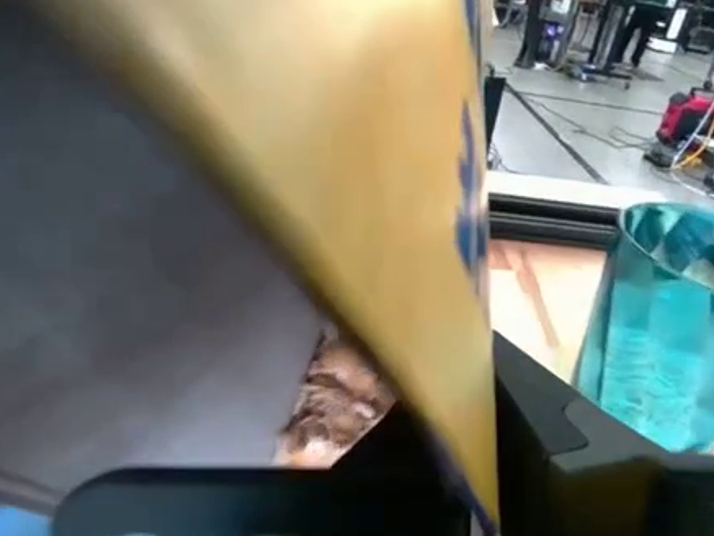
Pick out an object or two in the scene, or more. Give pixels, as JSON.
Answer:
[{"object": "glass", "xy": [703, 324]}]

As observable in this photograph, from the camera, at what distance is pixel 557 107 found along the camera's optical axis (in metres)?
4.206

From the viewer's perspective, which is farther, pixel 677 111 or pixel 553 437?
pixel 677 111

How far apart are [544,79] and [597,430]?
548.1 cm

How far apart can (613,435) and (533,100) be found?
4.699 metres

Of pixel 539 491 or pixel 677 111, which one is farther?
pixel 677 111

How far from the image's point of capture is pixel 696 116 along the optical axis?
3.522 m

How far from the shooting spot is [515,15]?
5035mm

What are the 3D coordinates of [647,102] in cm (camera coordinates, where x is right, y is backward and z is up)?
(264.1, -456.4, 150.9)

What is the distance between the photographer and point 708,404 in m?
0.204

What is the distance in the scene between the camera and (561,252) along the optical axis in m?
0.519

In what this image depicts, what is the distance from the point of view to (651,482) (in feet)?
0.117

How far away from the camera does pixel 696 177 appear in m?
3.161

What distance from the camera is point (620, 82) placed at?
498.7cm

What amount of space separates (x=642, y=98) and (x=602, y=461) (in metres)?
5.509

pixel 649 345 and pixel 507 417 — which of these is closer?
pixel 507 417

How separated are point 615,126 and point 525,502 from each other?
4455 mm

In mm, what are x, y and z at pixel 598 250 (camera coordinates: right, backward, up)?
(253, -531, 18)
